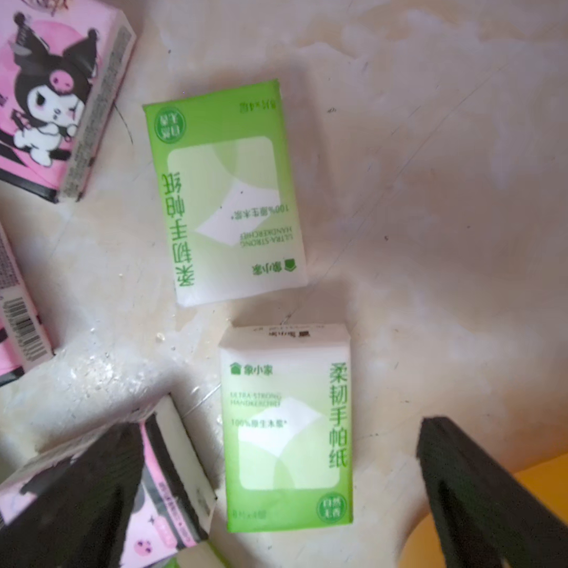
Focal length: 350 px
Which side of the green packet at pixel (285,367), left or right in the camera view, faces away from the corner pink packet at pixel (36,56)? Right.
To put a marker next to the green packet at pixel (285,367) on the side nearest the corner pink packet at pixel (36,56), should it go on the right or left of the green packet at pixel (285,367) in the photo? Left.
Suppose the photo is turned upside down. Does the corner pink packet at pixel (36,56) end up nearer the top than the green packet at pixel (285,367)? No.
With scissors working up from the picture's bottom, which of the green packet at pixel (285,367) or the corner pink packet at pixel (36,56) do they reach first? The green packet.
